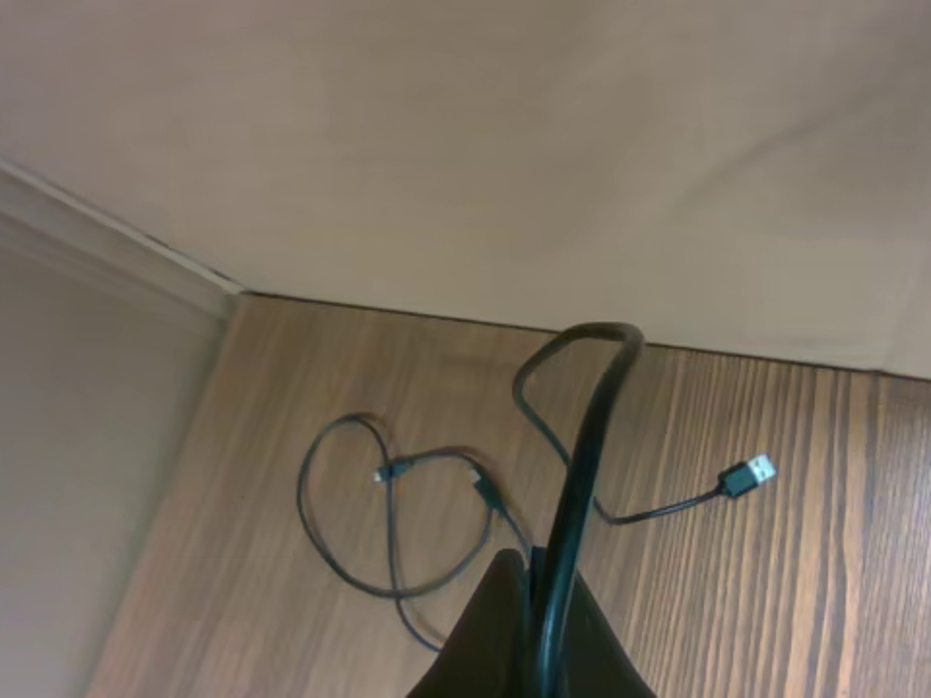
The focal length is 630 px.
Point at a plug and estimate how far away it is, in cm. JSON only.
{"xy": [749, 474], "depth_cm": 46.7}
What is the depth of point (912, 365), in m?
0.431
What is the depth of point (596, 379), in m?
0.533
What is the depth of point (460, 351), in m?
0.589
